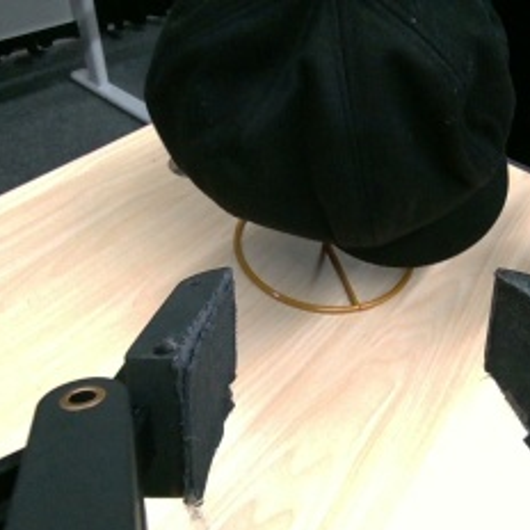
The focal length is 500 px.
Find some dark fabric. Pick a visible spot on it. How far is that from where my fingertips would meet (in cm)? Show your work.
Where the fingertips would meet: at (362, 307), depth ≈ 11.4 cm
Dark fabric: at (332, 103), depth ≈ 23.7 cm
Ahead = object depth - fingertip depth = 23.7 - 11.4 = 12.3 cm
Right of the fingertips ≈ -0.4 cm
Down from the fingertips ≈ -8.9 cm
Straight-line distance = sqrt(ahead^2 + right^2 + down^2) = sqrt(12.3^2 + (-0.4)^2 + (-8.9)^2) = 15.2 cm
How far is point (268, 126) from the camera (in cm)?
25.1
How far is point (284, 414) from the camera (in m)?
0.331
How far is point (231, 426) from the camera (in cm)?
32.1
